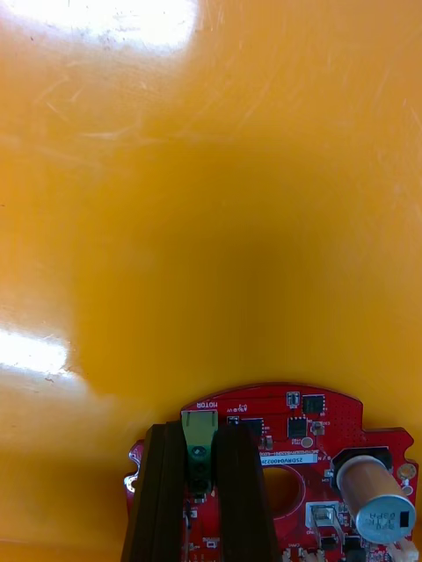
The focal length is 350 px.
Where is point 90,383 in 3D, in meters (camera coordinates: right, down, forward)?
(-0.032, 0.032, 0.099)

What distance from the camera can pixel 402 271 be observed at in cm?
9.2

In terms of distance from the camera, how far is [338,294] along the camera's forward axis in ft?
0.31

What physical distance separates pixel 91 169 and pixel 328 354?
8.1 cm

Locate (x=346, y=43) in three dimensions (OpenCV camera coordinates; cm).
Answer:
(3.1, -4.9, 7.3)

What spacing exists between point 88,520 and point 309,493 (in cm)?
7.6

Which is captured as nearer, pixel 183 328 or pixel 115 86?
pixel 115 86

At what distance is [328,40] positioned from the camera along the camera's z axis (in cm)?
7.3

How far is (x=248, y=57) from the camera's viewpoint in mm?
73

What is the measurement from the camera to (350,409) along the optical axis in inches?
4.14

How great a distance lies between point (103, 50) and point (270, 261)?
6.1 cm

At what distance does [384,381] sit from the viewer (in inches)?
4.13

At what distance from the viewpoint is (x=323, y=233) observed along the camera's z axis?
0.09 meters

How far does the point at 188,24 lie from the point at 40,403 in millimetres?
105

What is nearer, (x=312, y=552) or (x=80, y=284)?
(x=80, y=284)

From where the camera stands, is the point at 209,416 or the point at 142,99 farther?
the point at 209,416

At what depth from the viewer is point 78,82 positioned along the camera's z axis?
7.3 centimetres

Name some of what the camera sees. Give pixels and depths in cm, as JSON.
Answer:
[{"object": "red circuit board", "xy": [299, 417], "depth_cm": 10.4}]
